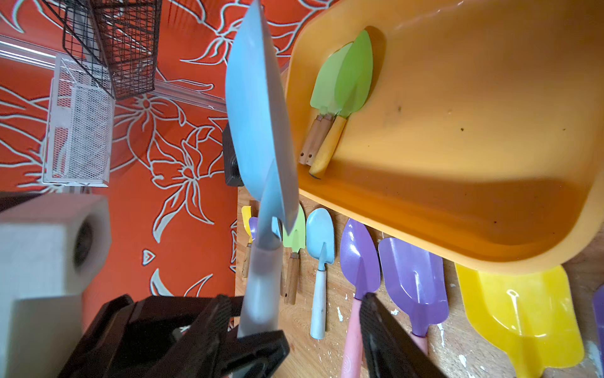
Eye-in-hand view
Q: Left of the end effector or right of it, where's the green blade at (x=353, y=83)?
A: right
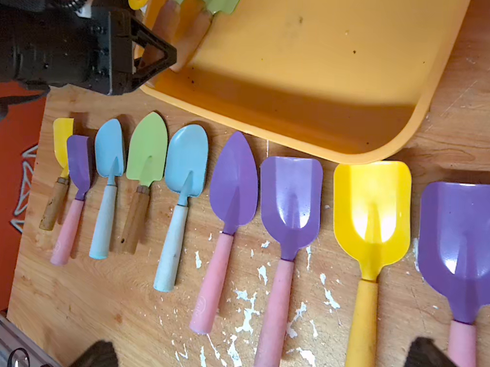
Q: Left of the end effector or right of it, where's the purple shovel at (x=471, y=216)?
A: right
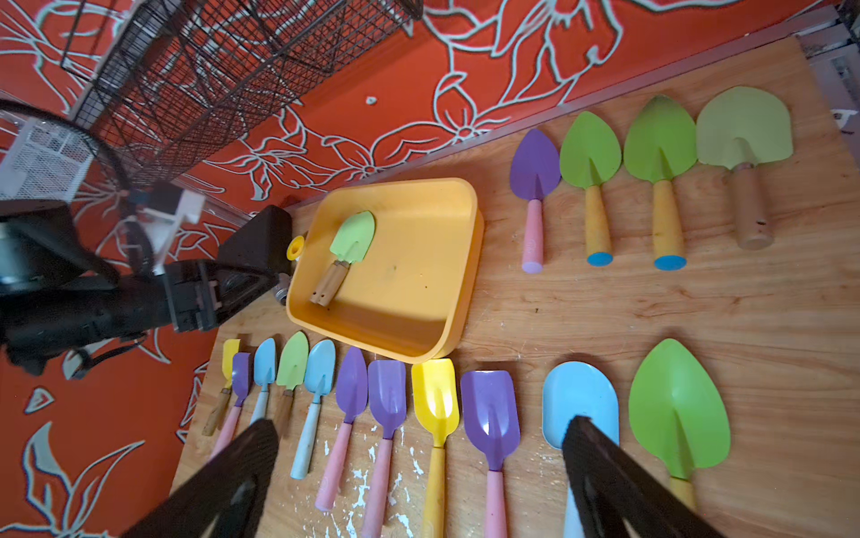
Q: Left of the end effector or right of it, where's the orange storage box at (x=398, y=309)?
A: left
